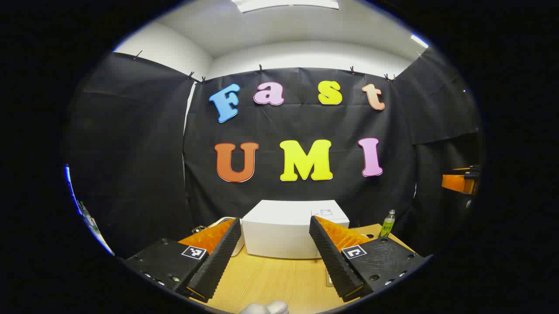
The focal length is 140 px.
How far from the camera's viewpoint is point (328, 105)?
89.7cm

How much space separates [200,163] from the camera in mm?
884

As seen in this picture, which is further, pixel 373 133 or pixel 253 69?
pixel 253 69

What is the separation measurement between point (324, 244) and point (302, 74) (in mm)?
1231

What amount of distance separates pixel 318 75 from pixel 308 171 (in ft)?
2.917

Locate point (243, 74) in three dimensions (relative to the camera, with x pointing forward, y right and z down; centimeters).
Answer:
(95.9, -29.9, -82.0)

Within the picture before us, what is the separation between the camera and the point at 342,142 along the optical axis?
869 millimetres

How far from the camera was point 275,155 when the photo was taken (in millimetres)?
913

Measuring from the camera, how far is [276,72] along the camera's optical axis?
3.135 feet

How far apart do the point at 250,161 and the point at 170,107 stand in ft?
2.586

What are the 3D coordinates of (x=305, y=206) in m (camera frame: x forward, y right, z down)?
(0.600, 0.123, 0.244)

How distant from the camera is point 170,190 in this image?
0.733 meters

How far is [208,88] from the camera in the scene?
94.6cm

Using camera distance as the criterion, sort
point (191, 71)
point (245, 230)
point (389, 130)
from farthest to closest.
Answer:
point (191, 71)
point (389, 130)
point (245, 230)

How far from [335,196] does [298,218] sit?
47.7 cm

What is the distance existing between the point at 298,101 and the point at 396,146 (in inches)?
32.23

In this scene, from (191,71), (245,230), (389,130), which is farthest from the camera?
(191,71)

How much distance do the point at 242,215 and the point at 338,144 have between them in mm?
849

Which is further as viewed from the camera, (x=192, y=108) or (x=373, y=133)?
(x=192, y=108)

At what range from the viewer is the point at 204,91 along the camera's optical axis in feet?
3.090

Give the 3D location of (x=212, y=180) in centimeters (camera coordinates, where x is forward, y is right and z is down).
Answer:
(87.8, -45.7, 16.4)

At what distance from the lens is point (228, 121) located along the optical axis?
0.929 metres

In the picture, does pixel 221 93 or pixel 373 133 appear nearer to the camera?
pixel 373 133
